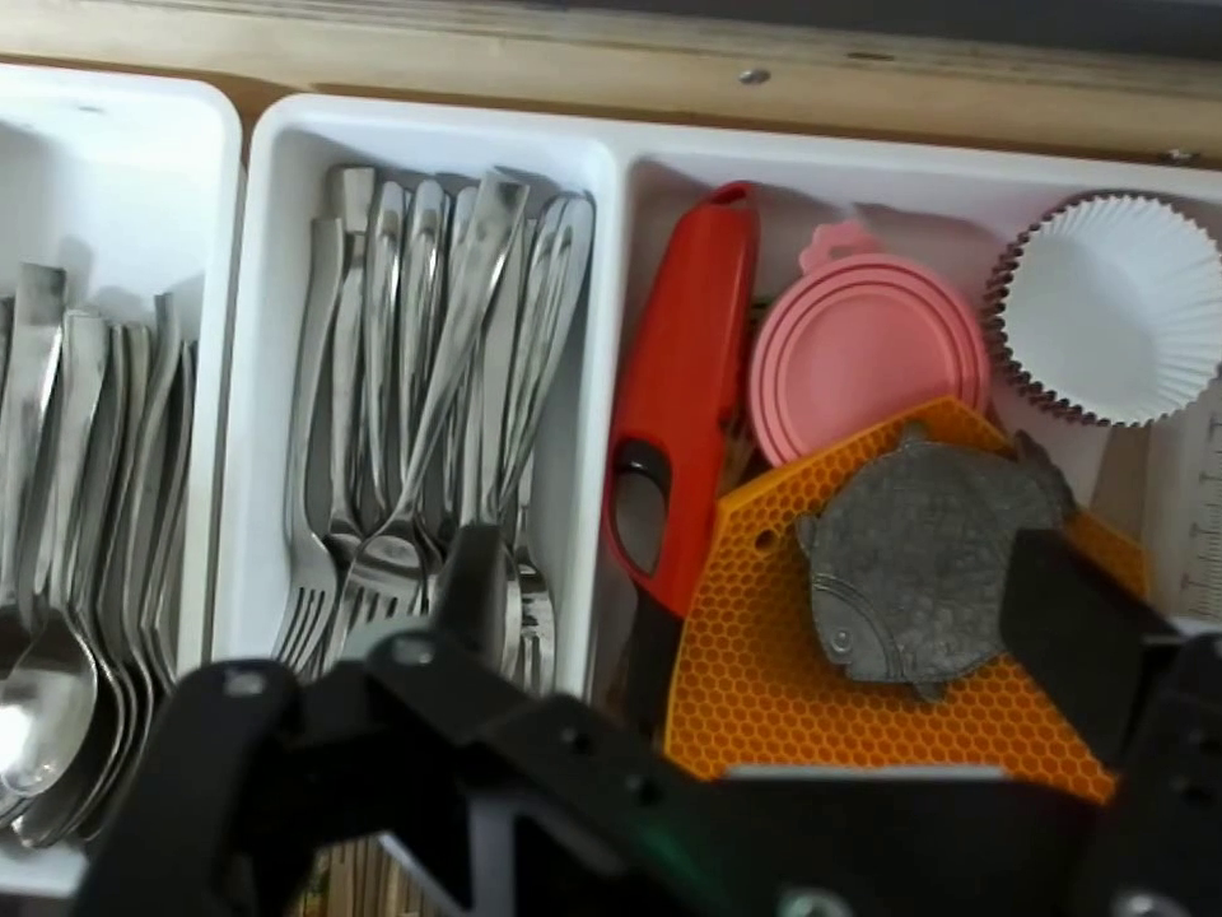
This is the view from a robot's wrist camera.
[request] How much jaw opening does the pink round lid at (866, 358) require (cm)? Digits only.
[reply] 8.2
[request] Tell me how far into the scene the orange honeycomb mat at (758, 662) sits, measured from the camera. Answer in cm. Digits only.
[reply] 32.6
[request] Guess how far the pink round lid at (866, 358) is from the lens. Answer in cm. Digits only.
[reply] 33.2
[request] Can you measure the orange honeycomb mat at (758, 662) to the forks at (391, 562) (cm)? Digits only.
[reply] 13.5
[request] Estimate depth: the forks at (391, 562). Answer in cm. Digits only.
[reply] 33.9
